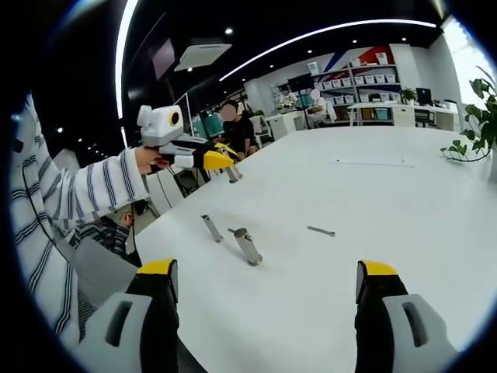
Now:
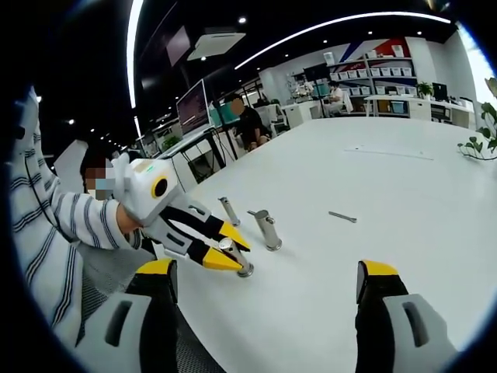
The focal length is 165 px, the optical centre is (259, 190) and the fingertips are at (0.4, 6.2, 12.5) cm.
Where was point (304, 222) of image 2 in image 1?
[284, 237]
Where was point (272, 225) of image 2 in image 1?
[251, 242]
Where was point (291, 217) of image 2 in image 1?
[271, 233]
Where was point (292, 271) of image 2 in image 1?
[272, 285]
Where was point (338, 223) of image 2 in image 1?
[317, 237]
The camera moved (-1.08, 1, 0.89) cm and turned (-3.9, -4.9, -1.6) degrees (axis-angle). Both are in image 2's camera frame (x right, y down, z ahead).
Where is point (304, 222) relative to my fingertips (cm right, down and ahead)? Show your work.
Match in image 1: (284, 237)
Lens distortion: small
Without the rotation = (284, 237) rotated by (3.9, 4.9, 1.6) degrees = (297, 227)
Parallax in x = 297 - 304 = -7 px, too small to triangulate
Estimated depth ~ 26.5 cm
Right of the camera ~ 7.6 cm
Down from the camera ~ 5.4 cm
Offset = (right, down, depth) - fingertips = (7.6, 5.4, 26.5) - (0.4, 6.2, 12.5) = (7.2, -0.8, 14.0) cm
Is that point where the fingertips would close? no
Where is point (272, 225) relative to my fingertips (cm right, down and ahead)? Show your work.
Match in image 1: (251, 242)
Lens distortion: small
Without the rotation = (251, 242) rotated by (3.9, 4.9, 1.6) degrees = (264, 230)
Parallax in x = 264 - 272 = -8 px, too small to triangulate
Estimated depth ~ 21.7 cm
Right of the camera ~ 1.7 cm
Down from the camera ~ 4.8 cm
Offset = (right, down, depth) - fingertips = (1.7, 4.8, 21.7) - (0.4, 6.2, 12.5) = (1.3, -1.4, 9.2) cm
Is that point where the fingertips would close? no
